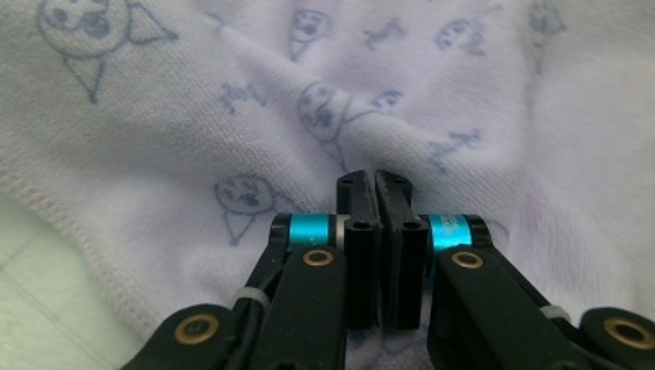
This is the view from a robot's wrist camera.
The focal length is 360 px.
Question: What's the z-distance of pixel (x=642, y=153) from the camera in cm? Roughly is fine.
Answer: 13 cm.

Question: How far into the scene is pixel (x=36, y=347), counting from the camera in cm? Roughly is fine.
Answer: 10 cm.

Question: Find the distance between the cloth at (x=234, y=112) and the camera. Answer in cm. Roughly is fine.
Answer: 10 cm.

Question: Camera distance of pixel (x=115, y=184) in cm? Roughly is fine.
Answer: 10 cm.

